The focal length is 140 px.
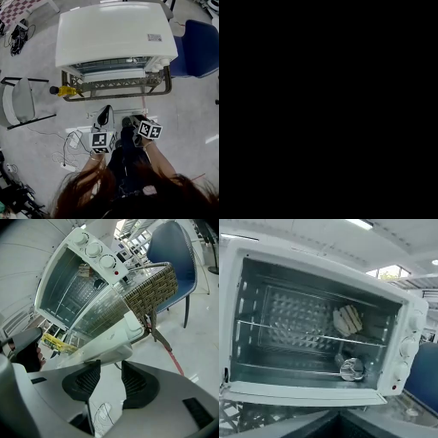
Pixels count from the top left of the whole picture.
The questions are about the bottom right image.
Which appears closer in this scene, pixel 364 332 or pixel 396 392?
pixel 396 392

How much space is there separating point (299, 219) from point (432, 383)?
401.1 cm

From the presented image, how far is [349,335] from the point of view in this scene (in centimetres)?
44.5

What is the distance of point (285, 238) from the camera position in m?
3.77

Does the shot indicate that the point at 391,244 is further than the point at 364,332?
Yes

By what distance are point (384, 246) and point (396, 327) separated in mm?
3997

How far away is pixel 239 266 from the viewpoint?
199 millimetres

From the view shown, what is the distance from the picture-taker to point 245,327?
0.29 meters

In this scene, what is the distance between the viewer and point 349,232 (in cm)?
322.9

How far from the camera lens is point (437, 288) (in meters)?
2.35

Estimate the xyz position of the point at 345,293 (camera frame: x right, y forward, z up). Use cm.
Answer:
(3.8, 32.3, 8.0)

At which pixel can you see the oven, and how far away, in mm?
(409, 349), 291 mm

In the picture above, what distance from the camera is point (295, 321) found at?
0.48 metres

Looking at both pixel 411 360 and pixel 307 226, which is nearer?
pixel 411 360

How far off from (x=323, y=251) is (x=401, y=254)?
229.0 cm

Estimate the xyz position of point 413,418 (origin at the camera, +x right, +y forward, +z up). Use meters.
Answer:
(0.202, 0.271, -0.214)

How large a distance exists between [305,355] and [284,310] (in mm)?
161

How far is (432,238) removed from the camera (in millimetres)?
2344
